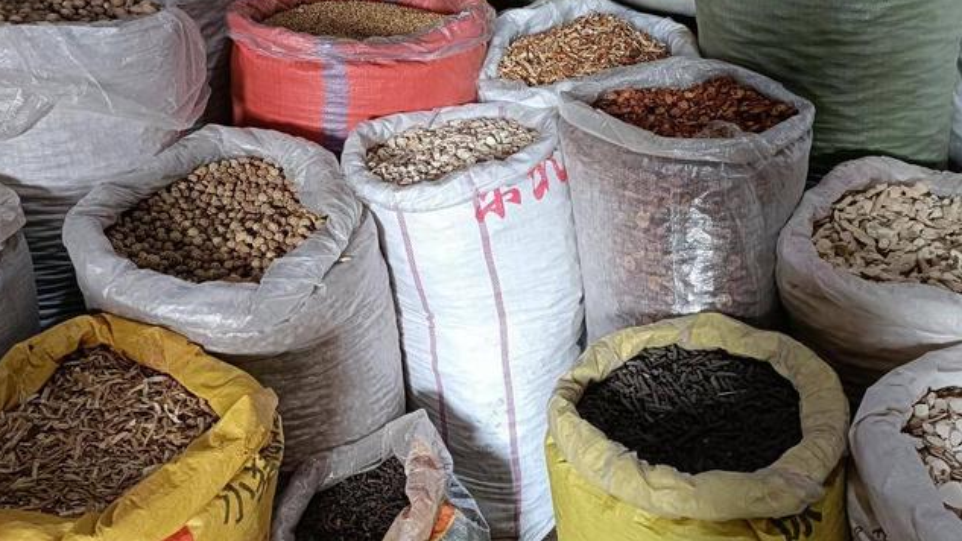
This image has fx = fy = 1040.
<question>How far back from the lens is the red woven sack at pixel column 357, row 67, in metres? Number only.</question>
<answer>2.072</answer>
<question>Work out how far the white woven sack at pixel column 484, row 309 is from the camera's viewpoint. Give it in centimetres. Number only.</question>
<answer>187.9</answer>
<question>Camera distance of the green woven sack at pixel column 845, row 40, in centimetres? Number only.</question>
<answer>190.5</answer>
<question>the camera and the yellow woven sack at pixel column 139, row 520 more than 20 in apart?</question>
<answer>Yes.</answer>
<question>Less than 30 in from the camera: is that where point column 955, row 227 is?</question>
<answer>No.</answer>
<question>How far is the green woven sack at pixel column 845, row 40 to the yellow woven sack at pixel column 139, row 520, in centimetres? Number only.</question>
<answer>139.2</answer>
